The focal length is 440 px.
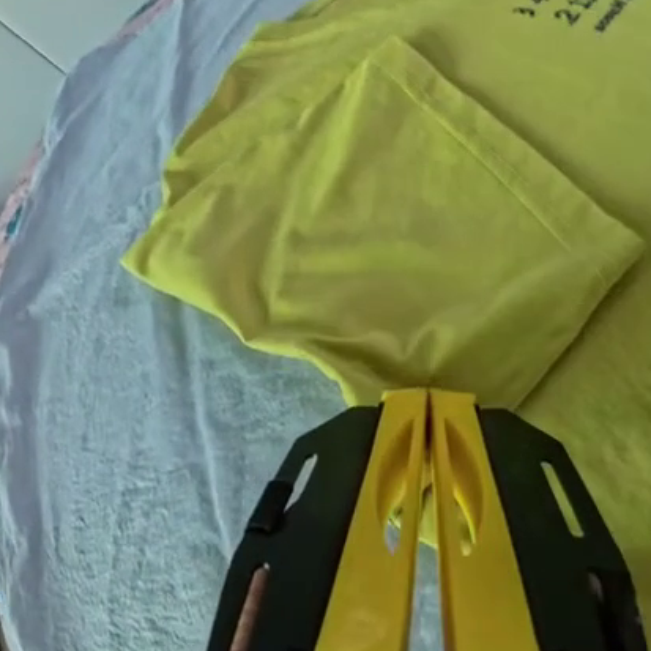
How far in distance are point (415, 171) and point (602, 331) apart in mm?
171

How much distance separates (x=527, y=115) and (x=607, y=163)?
71mm

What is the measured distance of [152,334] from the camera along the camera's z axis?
0.391 metres

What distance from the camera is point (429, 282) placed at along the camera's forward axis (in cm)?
26.3

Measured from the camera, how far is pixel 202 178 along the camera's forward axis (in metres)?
0.421

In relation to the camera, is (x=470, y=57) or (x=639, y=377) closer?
(x=639, y=377)

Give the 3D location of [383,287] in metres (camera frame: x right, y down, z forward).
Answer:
(0.036, -0.024, 0.277)

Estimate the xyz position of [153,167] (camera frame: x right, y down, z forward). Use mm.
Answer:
(-209, -190, 513)

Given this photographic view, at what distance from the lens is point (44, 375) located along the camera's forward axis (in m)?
0.485

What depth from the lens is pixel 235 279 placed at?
334 millimetres

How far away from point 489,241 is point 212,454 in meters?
0.235

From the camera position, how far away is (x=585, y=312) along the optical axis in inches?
8.06

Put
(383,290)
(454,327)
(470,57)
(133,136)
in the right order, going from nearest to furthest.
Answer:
(454,327) → (383,290) → (470,57) → (133,136)

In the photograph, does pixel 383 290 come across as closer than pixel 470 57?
Yes

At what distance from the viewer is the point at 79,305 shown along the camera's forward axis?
0.490 m

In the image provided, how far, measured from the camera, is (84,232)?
0.550m

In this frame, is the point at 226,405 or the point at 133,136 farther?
the point at 133,136

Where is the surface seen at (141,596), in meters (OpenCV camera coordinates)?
(-0.160, 0.206, 0.304)

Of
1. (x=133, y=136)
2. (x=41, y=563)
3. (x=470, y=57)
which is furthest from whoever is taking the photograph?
(x=133, y=136)

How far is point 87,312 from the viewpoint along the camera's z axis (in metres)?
0.473

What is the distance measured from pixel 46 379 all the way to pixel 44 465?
0.102 metres

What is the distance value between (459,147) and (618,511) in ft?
0.828

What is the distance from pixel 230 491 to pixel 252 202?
226 mm
